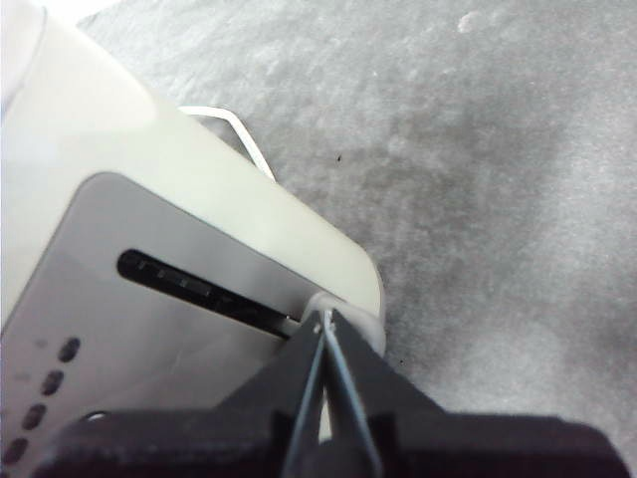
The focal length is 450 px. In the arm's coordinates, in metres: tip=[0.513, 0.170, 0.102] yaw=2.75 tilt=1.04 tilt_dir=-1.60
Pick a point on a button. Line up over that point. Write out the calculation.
Button: at (52, 382)
Going straight down, the gripper lands at: (438, 410)
Gap right in the picture ≈ -0.041 m
Gap up in the picture ≈ -0.017 m (as if seen from straight overhead; perspective puts the point's pixel above the landing spot)
Picture right, in the arm's axes = (cos(yaw), sin(yaw)) = (cos(2.75), sin(2.75)) = (-0.924, 0.382)
Picture up, in the arm's axes = (-sin(yaw), cos(yaw)) = (-0.382, -0.924)
Move = gap right * picture right + gap up * picture up = -0.041 * (-0.924, 0.382) + (-0.017) * (-0.382, -0.924) = (0.044, 0.000) m
New position = tip + move = (0.513, 0.170) + (0.044, 0.000) = (0.557, 0.170) m
Length of the move = sqrt(0.044^2 + 0.000^2) = 0.044 m
Lined up to begin with (within 0.02 m)? 0.044 >= 0.02, so no
